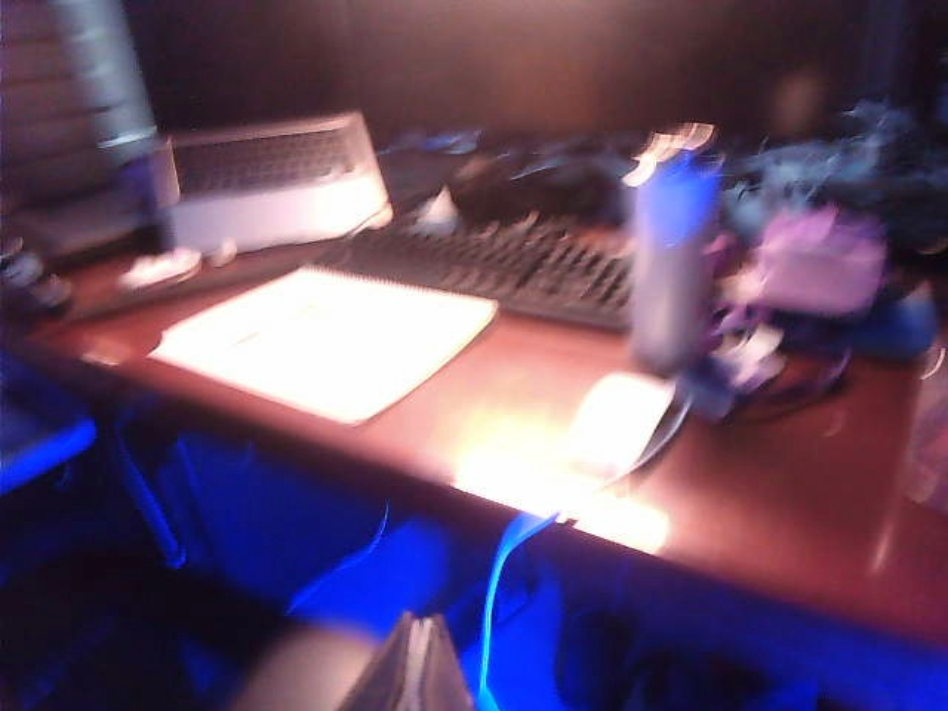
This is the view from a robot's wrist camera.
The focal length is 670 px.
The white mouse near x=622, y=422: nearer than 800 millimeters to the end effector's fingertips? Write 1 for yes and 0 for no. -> 1
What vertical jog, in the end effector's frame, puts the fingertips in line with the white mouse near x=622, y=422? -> down: 213 millimeters
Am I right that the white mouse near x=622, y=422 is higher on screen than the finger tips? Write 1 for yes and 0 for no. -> 1
